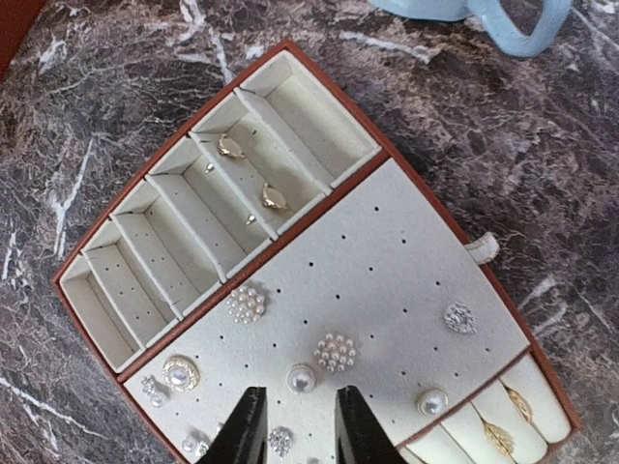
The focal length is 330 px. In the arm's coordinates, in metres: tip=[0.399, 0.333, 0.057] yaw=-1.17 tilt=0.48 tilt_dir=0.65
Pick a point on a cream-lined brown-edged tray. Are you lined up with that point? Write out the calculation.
Cream-lined brown-edged tray: pixel (364, 260)
Where the gripper would land: (308, 379)
Offset right in the image ≈ 0.019 m
Offset up in the image ≈ 0.043 m
Image right, in the arm's axes = (cos(yaw), sin(yaw)) = (cos(-1.17), sin(-1.17)) = (0.390, -0.921)
Image up, in the arm's axes = (-sin(yaw), cos(yaw)) = (0.921, 0.390)
Move = offset right * image right + offset up * image up = 0.019 * (0.390, -0.921) + 0.043 * (0.921, 0.390) = (0.047, -0.001) m
Goal = tip + move = (0.399, 0.333) + (0.047, -0.001) = (0.446, 0.332) m
Length of the move = sqrt(0.047^2 + (-0.001)^2) = 0.047 m
Lined up (within 0.02 m)? 0.047 >= 0.02, so no
